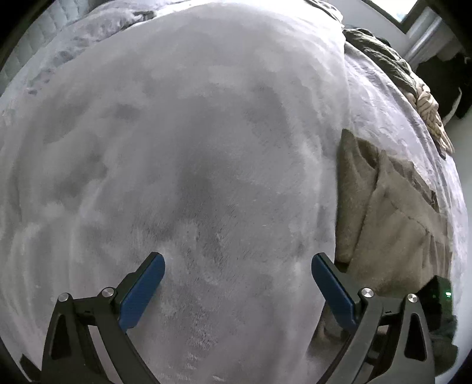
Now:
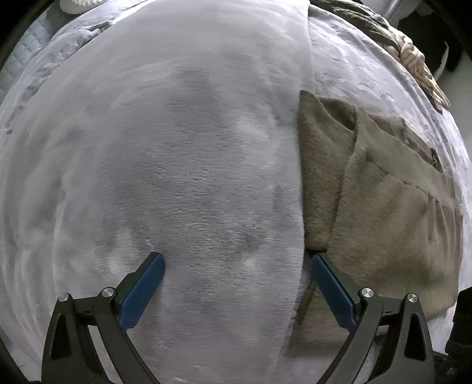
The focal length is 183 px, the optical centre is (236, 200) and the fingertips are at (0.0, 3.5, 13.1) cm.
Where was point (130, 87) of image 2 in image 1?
[196, 82]
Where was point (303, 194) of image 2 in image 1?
[338, 215]
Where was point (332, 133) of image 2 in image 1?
[360, 169]
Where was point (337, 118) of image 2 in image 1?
[364, 157]
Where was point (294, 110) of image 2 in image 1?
[334, 144]
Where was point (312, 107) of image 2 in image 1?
[351, 145]
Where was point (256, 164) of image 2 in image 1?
[310, 185]
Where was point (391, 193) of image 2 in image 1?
[398, 225]
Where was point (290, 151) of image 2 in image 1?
[331, 178]
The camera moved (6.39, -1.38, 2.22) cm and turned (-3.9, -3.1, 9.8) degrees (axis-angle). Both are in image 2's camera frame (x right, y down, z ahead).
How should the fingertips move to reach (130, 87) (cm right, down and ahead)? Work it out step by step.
In image 1: (196, 82)
Lens distortion: too large to triangulate
Depth ~ 14.6 cm
Right of the camera ~ -11.6 cm
Down from the camera ~ -12.4 cm
From the fingertips = (right, down, depth) - fingertips = (-11.6, -12.4, 14.6) - (0.0, 3.5, 13.1) = (-11.6, -15.9, 1.5) cm
Between the fingers? no
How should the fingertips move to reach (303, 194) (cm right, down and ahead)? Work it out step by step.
In image 1: (338, 215)
Lens distortion: too large to triangulate
Depth ~ 14.6 cm
Right of the camera ~ 5.6 cm
Down from the camera ~ -0.5 cm
From the fingertips = (right, down, depth) - fingertips = (5.6, -0.5, 14.6) - (0.0, 3.5, 13.1) = (5.6, -4.0, 1.5) cm
Between the fingers? no
